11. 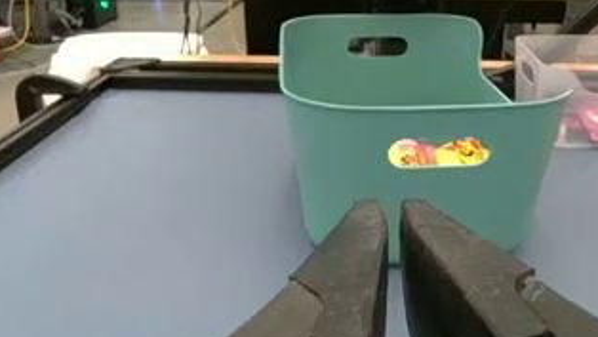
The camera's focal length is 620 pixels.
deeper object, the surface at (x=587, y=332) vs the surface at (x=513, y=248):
the surface at (x=513, y=248)
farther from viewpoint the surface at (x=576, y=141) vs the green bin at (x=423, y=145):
the surface at (x=576, y=141)
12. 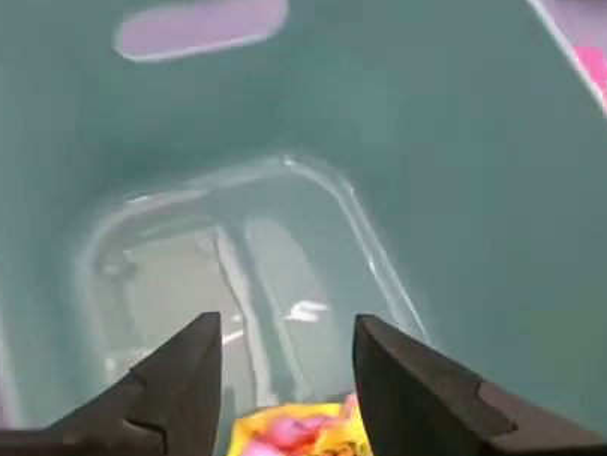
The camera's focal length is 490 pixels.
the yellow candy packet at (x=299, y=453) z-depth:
6.9 in
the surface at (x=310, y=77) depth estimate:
7.8 in
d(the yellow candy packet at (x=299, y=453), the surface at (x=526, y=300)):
4.0 in
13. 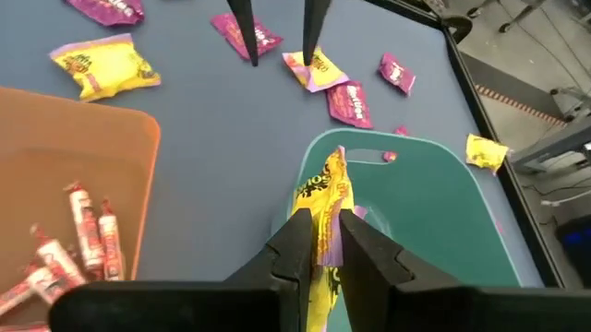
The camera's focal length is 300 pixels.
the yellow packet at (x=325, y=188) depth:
4.5 in
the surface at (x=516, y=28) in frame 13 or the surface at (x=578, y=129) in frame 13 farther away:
the surface at (x=516, y=28) in frame 13
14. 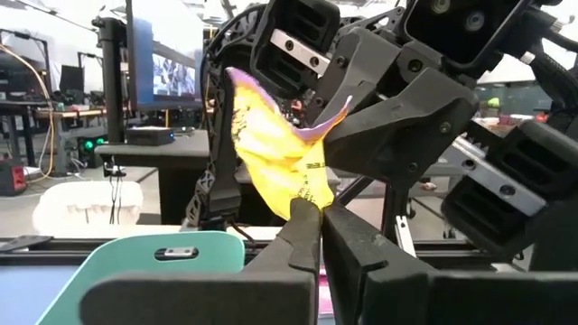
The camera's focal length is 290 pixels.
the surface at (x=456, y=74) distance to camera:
6.2 in
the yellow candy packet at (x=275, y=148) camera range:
4.2 in
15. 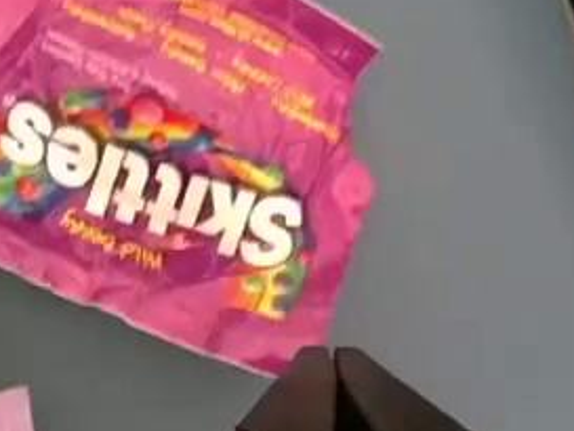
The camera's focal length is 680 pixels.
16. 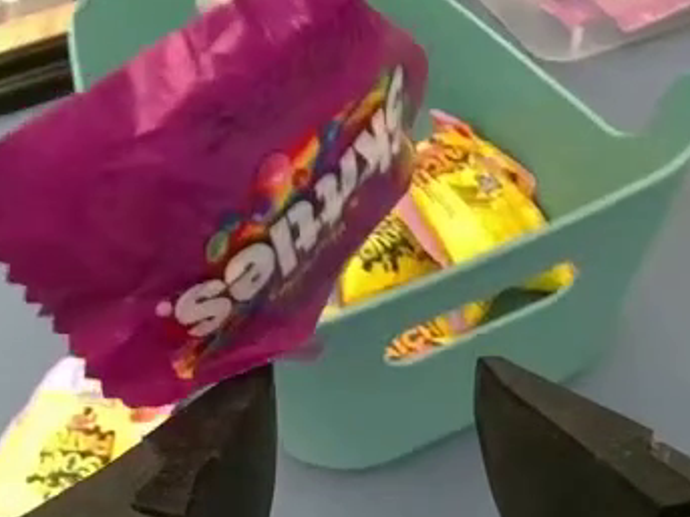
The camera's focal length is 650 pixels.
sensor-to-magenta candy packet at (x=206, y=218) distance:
3.3 in
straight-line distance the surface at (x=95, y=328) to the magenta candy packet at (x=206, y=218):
0.8 in
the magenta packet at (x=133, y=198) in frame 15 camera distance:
5.0 in
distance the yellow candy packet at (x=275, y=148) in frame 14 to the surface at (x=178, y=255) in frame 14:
14.6 in
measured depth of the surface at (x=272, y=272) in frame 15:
5.3 in
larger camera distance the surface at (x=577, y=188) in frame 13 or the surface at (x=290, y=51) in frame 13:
the surface at (x=577, y=188) in frame 13
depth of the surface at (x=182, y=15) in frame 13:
15.4 in
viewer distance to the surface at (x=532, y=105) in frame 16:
11.3 in
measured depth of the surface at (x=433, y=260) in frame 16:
11.8 in
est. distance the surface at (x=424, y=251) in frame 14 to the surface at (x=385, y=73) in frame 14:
23.8 in
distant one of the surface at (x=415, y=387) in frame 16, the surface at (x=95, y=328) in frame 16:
the surface at (x=415, y=387) in frame 16
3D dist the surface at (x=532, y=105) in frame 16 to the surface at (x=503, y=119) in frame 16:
1.1 in
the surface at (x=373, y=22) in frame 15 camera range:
5.7 in
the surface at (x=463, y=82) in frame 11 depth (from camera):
22.4 in
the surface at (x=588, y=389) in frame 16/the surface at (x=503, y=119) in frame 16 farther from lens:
the surface at (x=503, y=119) in frame 16
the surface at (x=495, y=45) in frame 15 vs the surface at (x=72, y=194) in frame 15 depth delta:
1.2 in
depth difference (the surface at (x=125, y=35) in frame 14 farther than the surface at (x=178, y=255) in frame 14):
20.0 in
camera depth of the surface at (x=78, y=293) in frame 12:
7.9 in
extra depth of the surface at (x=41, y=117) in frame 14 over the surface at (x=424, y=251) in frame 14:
125.2 in
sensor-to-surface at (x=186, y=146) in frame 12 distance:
8.0 in
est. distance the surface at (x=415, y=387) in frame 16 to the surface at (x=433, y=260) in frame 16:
4.2 in
